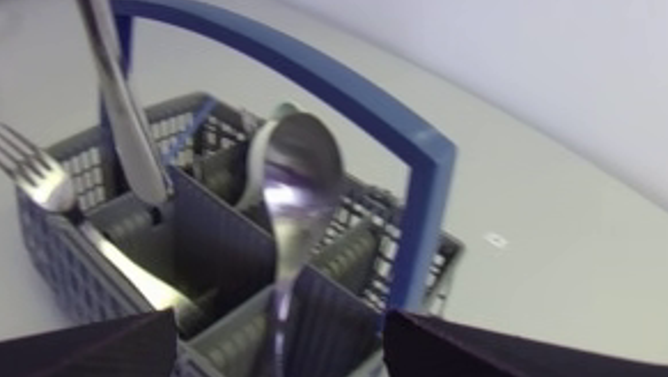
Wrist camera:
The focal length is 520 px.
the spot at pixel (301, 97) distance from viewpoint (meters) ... 0.64
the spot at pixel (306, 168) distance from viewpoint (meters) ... 0.23
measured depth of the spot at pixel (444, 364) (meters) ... 0.09
